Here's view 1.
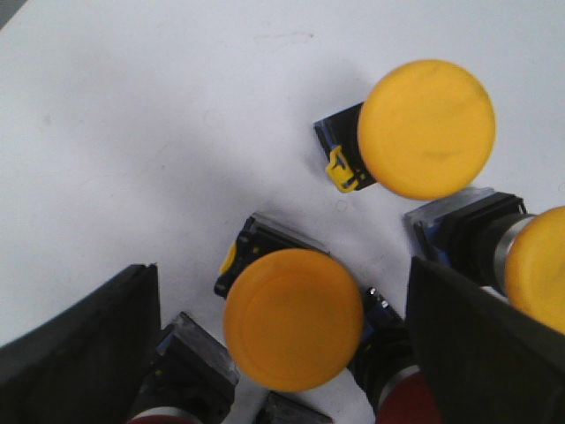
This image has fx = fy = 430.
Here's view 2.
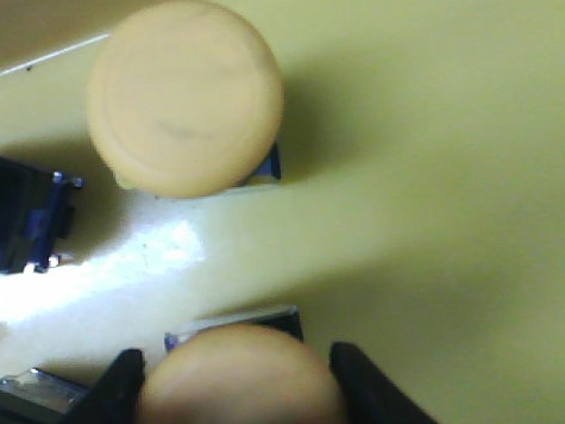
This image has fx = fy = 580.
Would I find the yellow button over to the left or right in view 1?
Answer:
Right
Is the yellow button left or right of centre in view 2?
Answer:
Left
